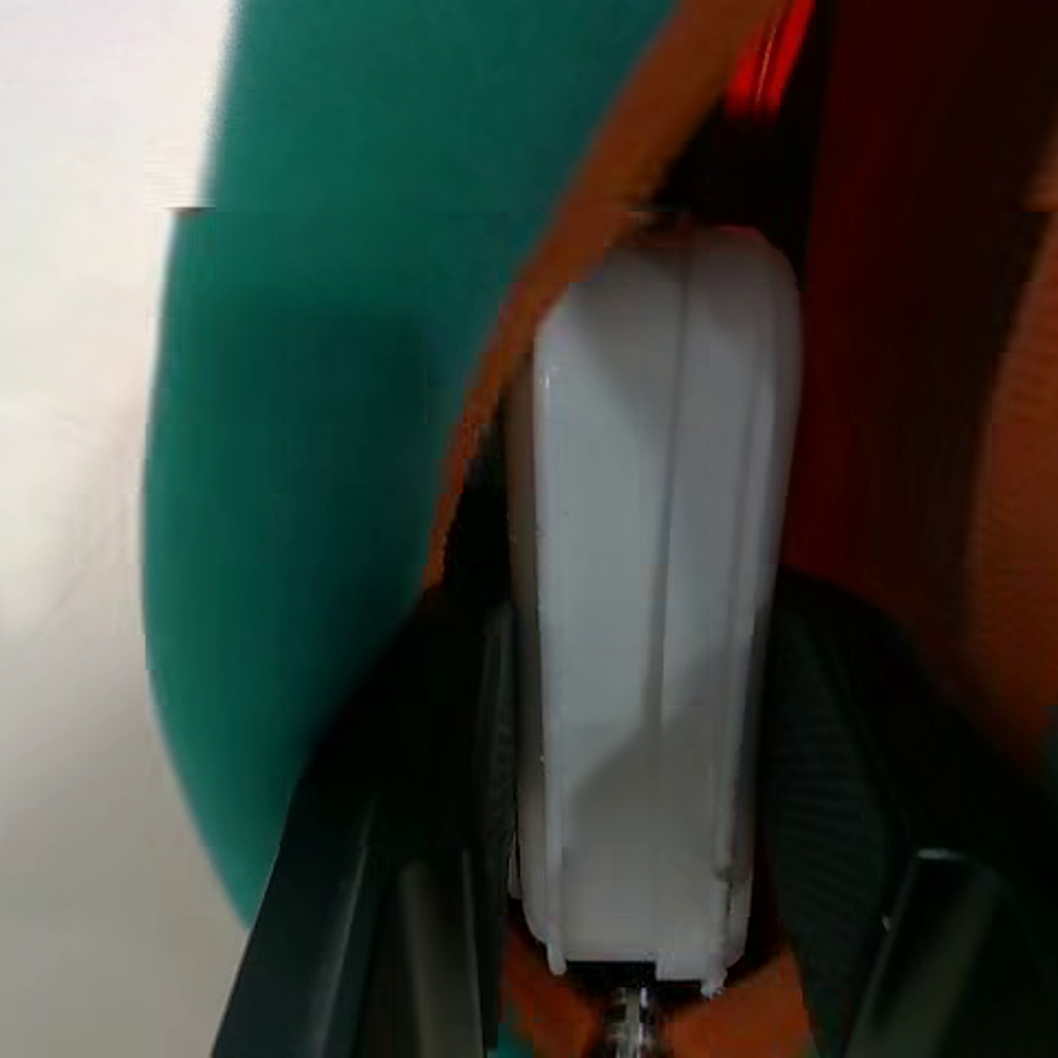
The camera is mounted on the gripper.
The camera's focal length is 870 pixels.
| the box aperture needed | 2 cm |
| distance from camera to the box | 8 cm |
